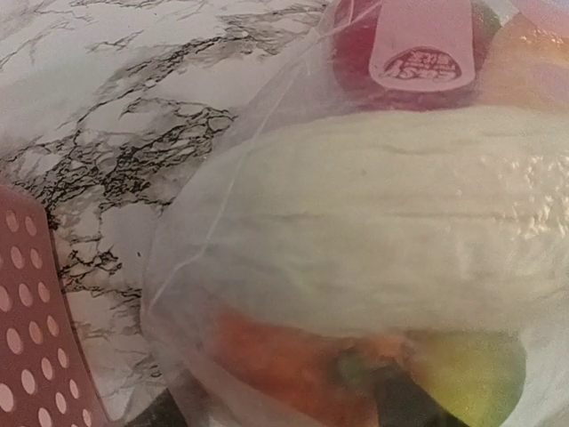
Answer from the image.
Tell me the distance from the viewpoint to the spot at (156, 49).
The spot at (156, 49) appears at a camera distance of 148 mm.
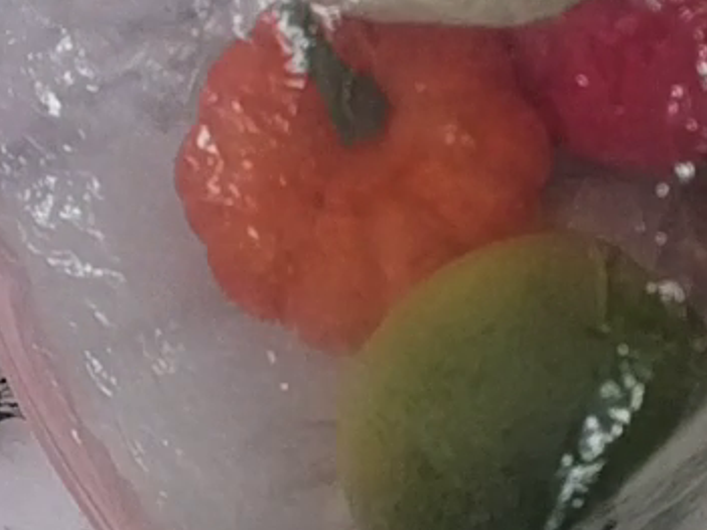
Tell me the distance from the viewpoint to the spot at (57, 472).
The spot at (57, 472) appears at a camera distance of 200 mm.
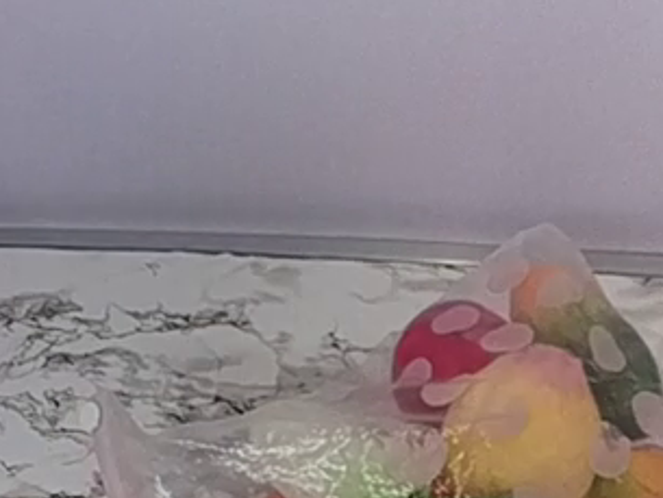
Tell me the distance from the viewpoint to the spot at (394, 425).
The spot at (394, 425) appears at a camera distance of 319 mm.
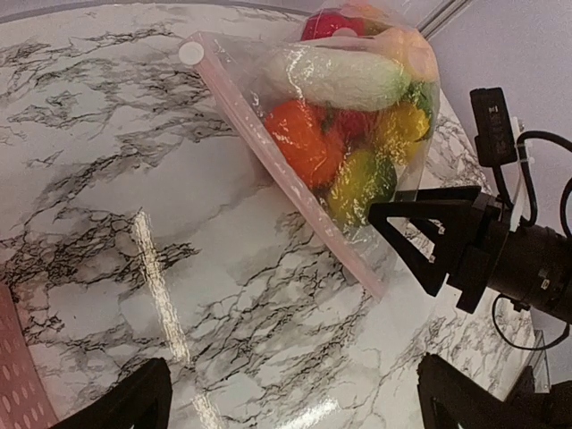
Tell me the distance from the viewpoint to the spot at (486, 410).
The spot at (486, 410) appears at a camera distance of 53 mm.
